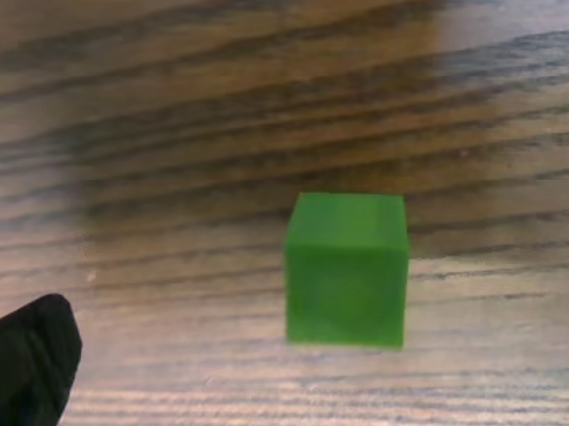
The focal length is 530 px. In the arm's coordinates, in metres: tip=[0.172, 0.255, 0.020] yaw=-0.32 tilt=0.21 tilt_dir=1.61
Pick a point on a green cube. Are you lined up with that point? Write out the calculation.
Green cube: pixel (346, 268)
Going straight down, the gripper lands at: (332, 298)
Error right in the image ≈ 0.003 m
Error up in the image ≈ 0.007 m
Image right, in the arm's axes = (cos(yaw), sin(yaw)) = (cos(-0.32), sin(-0.32)) = (0.949, -0.315)
Image up, in the arm's axes = (-sin(yaw), cos(yaw)) = (0.315, 0.949)
Move = error right × image right + error up × image up = 0.003 × (0.949, -0.315) + 0.007 × (0.315, 0.949) = (0.005, 0.006) m
Goal = tip + move = (0.172, 0.255) + (0.005, 0.006) = (0.177, 0.261) m
Distance to move = √(0.005² + 0.006²) = 0.008 m
Lined up (within 0.02 m)? 0.008 < 0.02, so yes
